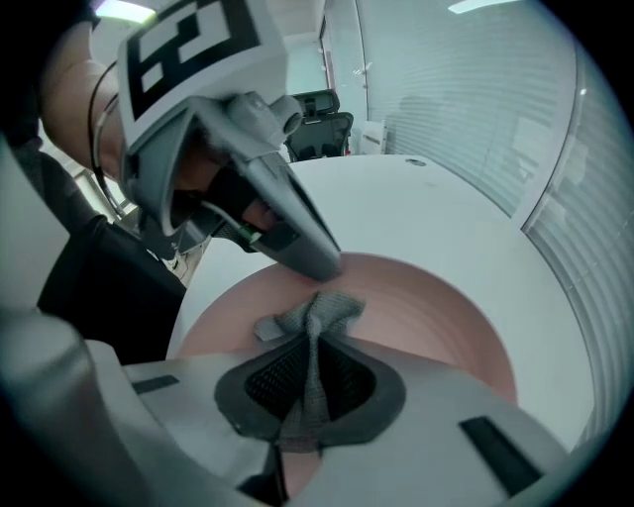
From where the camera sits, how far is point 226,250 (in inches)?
8.16

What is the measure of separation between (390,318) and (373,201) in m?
0.202

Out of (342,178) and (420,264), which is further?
(342,178)

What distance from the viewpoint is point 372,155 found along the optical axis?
1.396ft

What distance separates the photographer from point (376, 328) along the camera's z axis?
0.357ft

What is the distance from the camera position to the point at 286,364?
0.075 meters

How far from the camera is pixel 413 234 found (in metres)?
0.182

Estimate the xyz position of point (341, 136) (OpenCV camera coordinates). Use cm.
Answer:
(16.3, -83.9, 86.9)

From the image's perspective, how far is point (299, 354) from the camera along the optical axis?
0.091 metres

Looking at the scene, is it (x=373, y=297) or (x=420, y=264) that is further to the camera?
(x=420, y=264)

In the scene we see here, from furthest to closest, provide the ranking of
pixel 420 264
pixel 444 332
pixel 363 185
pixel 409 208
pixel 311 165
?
pixel 311 165
pixel 363 185
pixel 409 208
pixel 420 264
pixel 444 332

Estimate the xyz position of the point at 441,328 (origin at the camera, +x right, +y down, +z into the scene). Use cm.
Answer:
(9.6, 5.6, 9.0)

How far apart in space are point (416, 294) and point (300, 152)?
1.244 m

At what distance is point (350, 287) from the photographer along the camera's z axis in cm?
12.2

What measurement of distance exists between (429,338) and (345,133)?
3.892 feet

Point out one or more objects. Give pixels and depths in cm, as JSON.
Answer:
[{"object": "plate", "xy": [425, 306], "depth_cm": 10.0}, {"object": "cloth", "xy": [315, 323], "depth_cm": 10.9}]

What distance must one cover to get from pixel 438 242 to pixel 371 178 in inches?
8.31

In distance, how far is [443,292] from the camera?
0.093 m
